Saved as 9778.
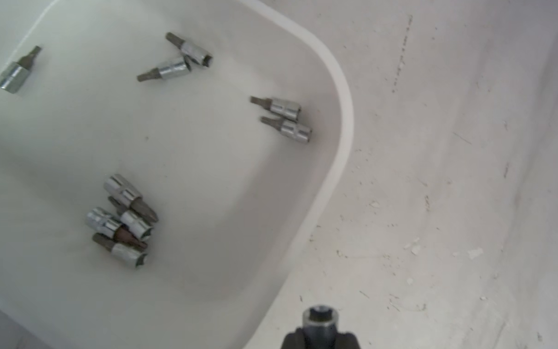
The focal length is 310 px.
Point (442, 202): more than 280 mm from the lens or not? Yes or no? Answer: No.
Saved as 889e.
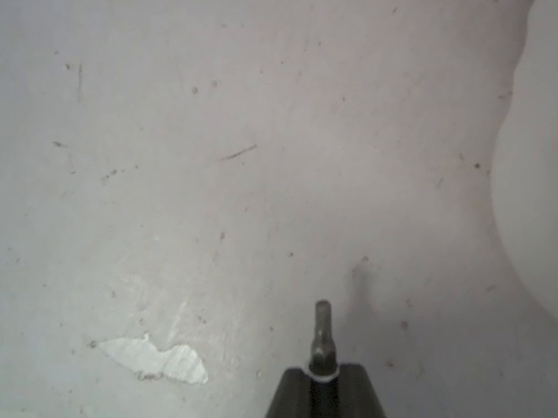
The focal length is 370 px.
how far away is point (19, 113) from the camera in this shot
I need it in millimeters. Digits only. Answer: 128
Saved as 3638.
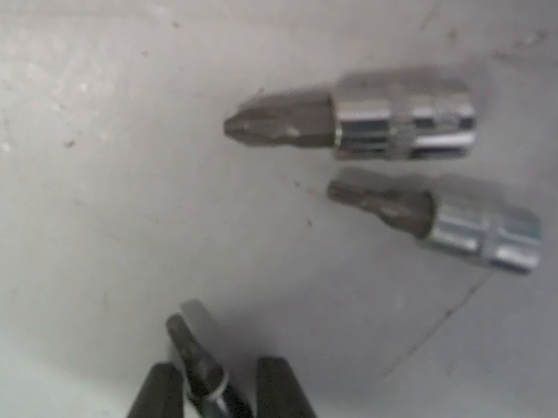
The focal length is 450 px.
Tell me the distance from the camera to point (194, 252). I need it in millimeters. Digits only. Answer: 91
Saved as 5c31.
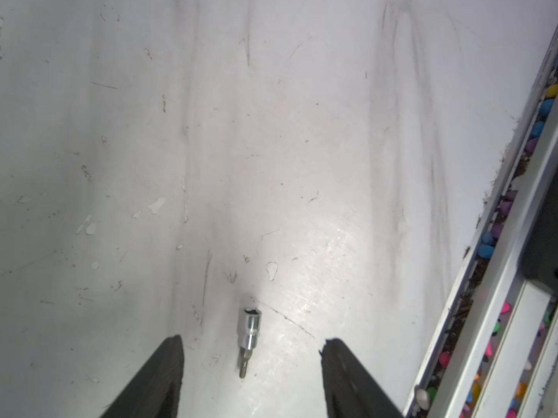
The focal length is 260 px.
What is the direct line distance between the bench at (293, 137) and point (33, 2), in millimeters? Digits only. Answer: 160
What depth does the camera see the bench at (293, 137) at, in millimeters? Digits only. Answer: 159
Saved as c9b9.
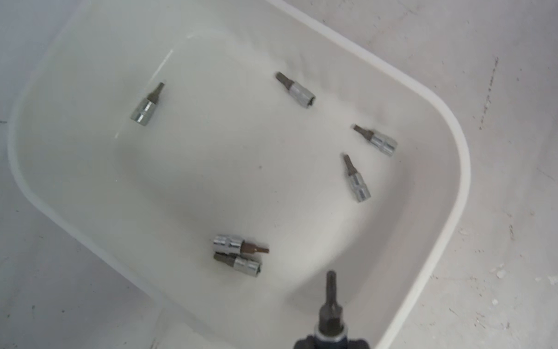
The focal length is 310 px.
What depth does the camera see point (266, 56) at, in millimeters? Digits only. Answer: 244
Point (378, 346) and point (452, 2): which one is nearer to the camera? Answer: point (378, 346)
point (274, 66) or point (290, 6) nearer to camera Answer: point (290, 6)
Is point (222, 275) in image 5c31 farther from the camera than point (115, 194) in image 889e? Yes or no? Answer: Yes.
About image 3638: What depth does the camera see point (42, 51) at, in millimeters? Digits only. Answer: 70
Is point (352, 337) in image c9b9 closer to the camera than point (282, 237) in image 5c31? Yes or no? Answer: No.
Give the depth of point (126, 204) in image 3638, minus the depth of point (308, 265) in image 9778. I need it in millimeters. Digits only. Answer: -109
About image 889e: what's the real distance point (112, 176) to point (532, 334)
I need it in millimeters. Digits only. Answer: 135
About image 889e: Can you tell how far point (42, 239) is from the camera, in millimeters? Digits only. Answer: 128
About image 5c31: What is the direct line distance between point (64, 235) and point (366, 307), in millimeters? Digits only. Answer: 176
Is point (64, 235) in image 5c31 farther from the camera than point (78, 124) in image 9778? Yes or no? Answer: No.
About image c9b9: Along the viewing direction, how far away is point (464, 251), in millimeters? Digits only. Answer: 199
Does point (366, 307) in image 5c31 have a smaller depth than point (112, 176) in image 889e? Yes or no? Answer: No.
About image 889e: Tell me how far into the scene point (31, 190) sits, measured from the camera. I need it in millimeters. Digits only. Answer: 128
